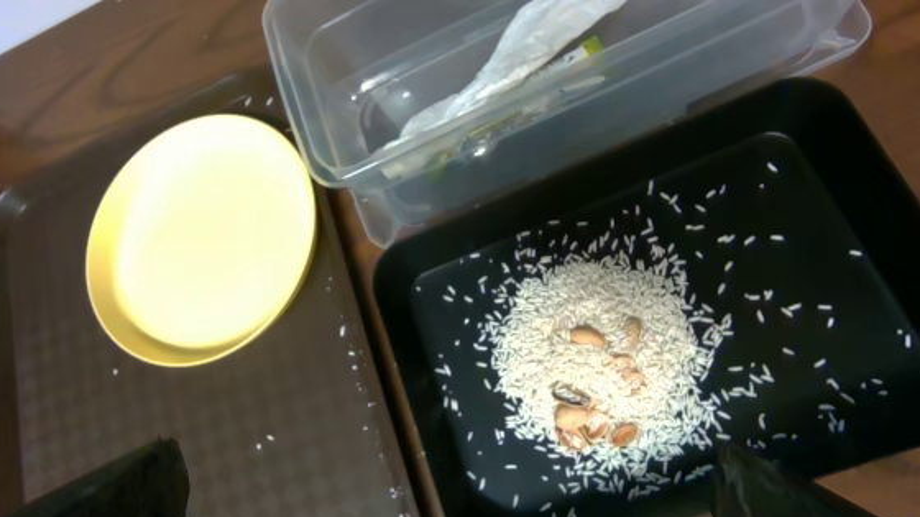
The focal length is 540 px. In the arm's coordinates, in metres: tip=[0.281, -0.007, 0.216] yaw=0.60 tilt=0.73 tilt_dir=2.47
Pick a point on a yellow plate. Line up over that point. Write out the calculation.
Yellow plate: pixel (202, 230)
Going straight down, the gripper lands at: (541, 452)
Gap right in the image ≈ -0.237 m
Gap up in the image ≈ 0.153 m
Image right, in the arm's axes = (cos(yaw), sin(yaw)) = (cos(0.60), sin(0.60)) = (0.825, 0.565)
Image up, in the arm's axes = (-sin(yaw), cos(yaw)) = (-0.565, 0.825)
Move = gap right × image right + gap up × image up = -0.237 × (0.825, 0.565) + 0.153 × (-0.565, 0.825) = (-0.282, -0.008) m
Goal = tip + move = (0.281, -0.007) + (-0.282, -0.008) = (-0.001, -0.015) m
Length of the move = √((-0.282)² + (-0.008)²) = 0.282 m
Already lined up (within 0.02 m)? 0.282 ≥ 0.02, so no
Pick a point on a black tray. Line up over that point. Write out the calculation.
Black tray: pixel (841, 212)
Going straight down, the gripper lands at: (541, 452)
Gap right in the image ≈ 0.169 m
Gap up in the image ≈ 0.128 m
Image right, in the arm's axes = (cos(yaw), sin(yaw)) = (cos(0.60), sin(0.60)) = (0.825, 0.565)
Image up, in the arm's axes = (-sin(yaw), cos(yaw)) = (-0.565, 0.825)
Move = gap right × image right + gap up × image up = 0.169 × (0.825, 0.565) + 0.128 × (-0.565, 0.825) = (0.067, 0.201) m
Goal = tip + move = (0.281, -0.007) + (0.067, 0.201) = (0.348, 0.194) m
Length of the move = √(0.067² + 0.201²) = 0.212 m
Already lined up (within 0.02 m)? 0.212 ≥ 0.02, so no
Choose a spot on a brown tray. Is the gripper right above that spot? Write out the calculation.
Brown tray: pixel (250, 476)
Going straight down, the gripper lands at: (541, 452)
Gap right in the image ≈ -0.185 m
Gap up in the image ≈ -0.017 m
Image right, in the arm's axes = (cos(yaw), sin(yaw)) = (cos(0.60), sin(0.60)) = (0.825, 0.565)
Image up, in the arm's axes = (-sin(yaw), cos(yaw)) = (-0.565, 0.825)
Move = gap right × image right + gap up × image up = -0.185 × (0.825, 0.565) + (-0.017) × (-0.565, 0.825) = (-0.143, -0.119) m
Goal = tip + move = (0.281, -0.007) + (-0.143, -0.119) = (0.138, -0.126) m
Length of the move = √((-0.143)² + (-0.119)²) = 0.186 m
Lined up (within 0.02 m)? 0.186 ≥ 0.02, so no
